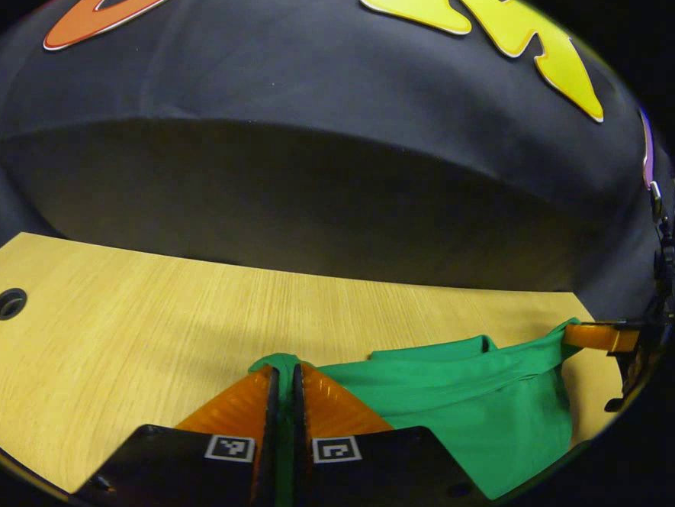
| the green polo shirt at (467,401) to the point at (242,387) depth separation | 5.2 centimeters |
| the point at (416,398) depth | 15.1 centimeters |
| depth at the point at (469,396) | 15.3 centimeters |
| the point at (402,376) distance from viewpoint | 16.3 centimeters |
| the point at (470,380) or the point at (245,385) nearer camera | The point at (245,385) |
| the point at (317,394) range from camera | 9.7 centimeters |
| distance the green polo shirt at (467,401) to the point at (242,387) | 17.9 centimeters |
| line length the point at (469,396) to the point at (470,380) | 2.1 centimeters |
